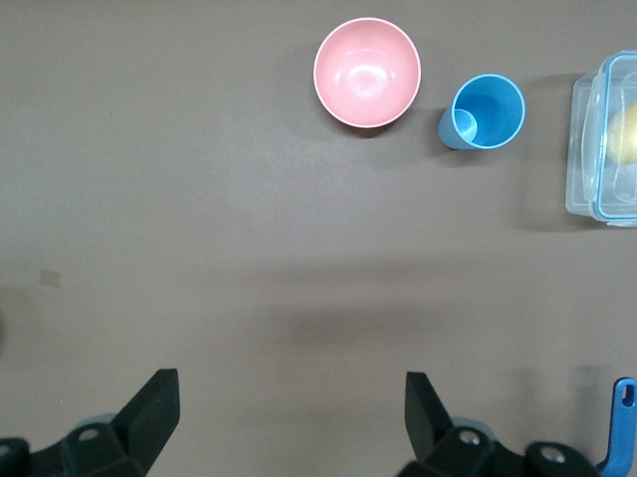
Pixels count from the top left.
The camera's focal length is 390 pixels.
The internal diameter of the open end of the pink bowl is 4.9 inches.
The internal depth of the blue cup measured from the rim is 4.0 inches.
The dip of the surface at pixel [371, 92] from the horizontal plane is 6 deg.
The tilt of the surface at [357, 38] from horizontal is 49 deg.
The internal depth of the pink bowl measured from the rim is 1.6 inches.
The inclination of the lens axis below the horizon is 85 deg.
